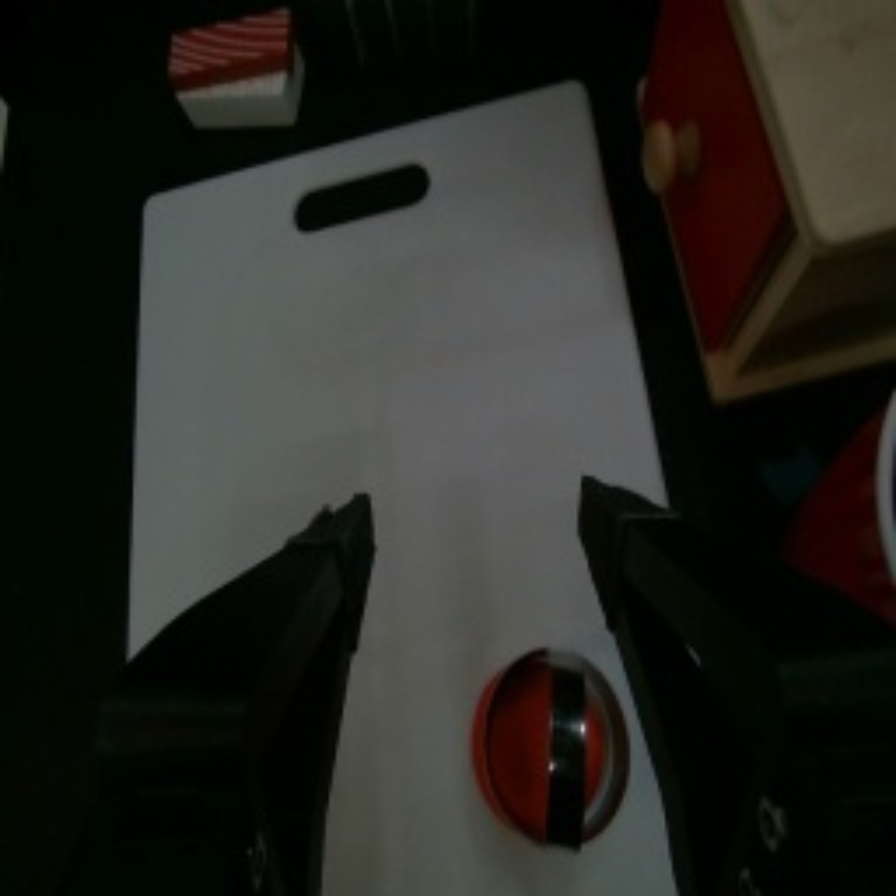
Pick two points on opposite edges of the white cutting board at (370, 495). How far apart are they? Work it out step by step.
Actual span ≈ 25.3 cm
Opposite edges: (134, 502), (662, 488)
Apparent span = √((662 - 134)² + (502 - 488)²) = 528 px
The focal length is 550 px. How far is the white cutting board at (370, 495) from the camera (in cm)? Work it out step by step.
Depth = focal length · actual span / apparent span = 550 · 25.3 / 528 = 26.4 cm
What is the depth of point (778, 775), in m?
0.07
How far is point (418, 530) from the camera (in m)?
0.25
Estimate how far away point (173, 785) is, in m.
0.07
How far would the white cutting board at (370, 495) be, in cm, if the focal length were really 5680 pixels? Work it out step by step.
Depth = focal length · actual span / apparent span = 5680 · 25.3 / 528 = 272.2 cm
